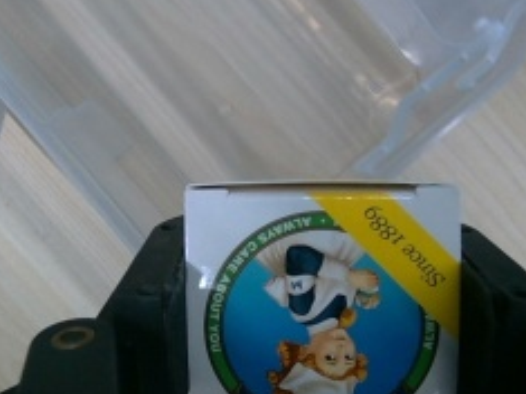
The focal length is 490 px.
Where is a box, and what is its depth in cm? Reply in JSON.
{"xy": [321, 260], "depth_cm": 8.2}
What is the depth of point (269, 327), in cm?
8.2
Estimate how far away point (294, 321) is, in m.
0.08
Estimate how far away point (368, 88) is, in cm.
29.3
